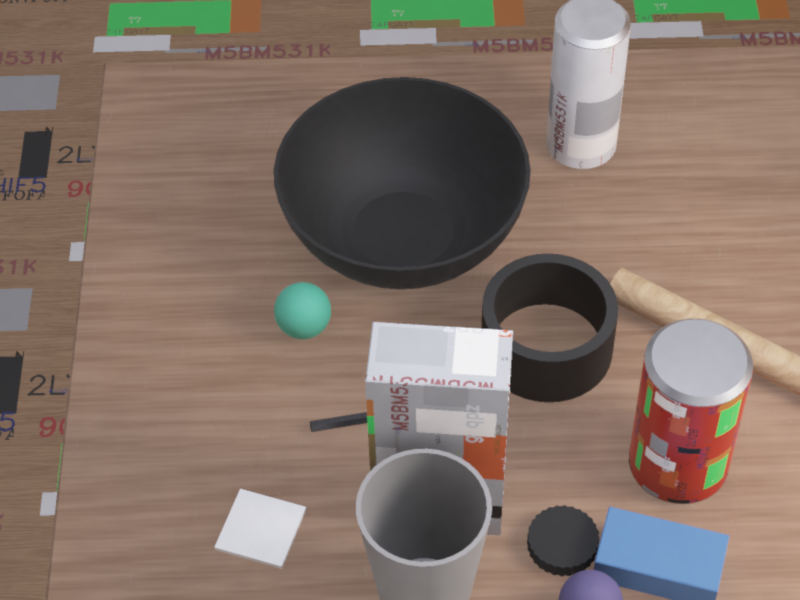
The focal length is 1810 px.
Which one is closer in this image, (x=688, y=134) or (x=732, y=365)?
(x=732, y=365)

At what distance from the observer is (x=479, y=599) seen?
1142 millimetres

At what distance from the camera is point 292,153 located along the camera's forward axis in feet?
4.264

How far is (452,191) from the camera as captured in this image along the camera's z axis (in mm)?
1338

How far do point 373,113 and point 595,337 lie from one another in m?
0.257

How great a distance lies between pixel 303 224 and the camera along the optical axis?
129.0 cm

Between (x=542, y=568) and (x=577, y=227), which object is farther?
(x=577, y=227)

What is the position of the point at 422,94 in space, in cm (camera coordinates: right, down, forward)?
(1.7, -15.1, 132.9)

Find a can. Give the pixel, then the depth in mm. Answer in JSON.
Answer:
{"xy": [587, 82], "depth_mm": 1281}

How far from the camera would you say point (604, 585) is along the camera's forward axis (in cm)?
110.3

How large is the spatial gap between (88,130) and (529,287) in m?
1.171

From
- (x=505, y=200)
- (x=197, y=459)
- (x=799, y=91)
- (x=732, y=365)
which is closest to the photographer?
(x=732, y=365)

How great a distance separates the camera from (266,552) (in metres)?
1.160

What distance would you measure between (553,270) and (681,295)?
0.334ft

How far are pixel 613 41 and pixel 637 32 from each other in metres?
1.171

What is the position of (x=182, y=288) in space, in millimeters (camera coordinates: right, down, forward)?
(-156, -8, 1296)

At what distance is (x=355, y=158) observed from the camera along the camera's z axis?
1.341m

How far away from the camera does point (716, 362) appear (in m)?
1.101
